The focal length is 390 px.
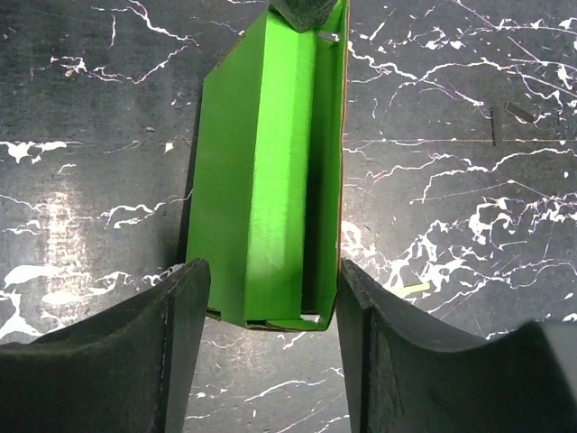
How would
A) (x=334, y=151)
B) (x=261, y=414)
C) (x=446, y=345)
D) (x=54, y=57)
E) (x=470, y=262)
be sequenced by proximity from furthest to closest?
1. (x=470, y=262)
2. (x=261, y=414)
3. (x=54, y=57)
4. (x=334, y=151)
5. (x=446, y=345)

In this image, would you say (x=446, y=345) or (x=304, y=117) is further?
(x=304, y=117)

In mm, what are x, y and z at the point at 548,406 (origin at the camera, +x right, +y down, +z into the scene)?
(24, 17, 35)

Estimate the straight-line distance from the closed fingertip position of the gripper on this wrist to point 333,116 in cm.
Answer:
6.3

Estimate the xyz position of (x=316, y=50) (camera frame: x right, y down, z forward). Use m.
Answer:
(0.012, -0.069, 0.162)

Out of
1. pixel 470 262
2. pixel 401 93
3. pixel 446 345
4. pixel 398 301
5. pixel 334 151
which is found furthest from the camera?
pixel 470 262

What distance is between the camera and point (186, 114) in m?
0.23

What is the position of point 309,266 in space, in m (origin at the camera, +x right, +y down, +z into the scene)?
(0.008, 0.019, 0.150)

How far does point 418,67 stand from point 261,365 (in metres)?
0.23

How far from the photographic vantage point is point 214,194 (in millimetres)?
182

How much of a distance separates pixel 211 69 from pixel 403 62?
0.13 meters

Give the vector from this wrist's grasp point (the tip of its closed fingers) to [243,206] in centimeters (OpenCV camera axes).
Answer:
(-1.0, -2.3, 0.2)

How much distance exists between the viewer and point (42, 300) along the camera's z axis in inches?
7.99

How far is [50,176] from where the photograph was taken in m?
0.20

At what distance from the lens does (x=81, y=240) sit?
209 mm

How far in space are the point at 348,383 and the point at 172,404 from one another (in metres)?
0.05

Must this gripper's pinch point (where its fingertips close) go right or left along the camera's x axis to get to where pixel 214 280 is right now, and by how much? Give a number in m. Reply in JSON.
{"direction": "left", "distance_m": 0.025}

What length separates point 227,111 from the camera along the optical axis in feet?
0.60

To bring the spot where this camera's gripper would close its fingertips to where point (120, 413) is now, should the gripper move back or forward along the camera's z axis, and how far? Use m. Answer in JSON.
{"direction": "back", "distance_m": 0.078}

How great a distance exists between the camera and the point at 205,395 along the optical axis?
23.0 cm

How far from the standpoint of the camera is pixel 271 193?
0.488ft

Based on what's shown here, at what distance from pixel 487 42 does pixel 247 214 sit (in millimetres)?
257

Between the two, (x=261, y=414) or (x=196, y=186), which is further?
(x=261, y=414)

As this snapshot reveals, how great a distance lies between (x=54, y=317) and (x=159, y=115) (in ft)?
0.40

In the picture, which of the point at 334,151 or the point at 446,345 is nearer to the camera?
the point at 446,345

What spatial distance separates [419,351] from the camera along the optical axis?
0.06m

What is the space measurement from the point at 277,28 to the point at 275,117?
3.7 centimetres
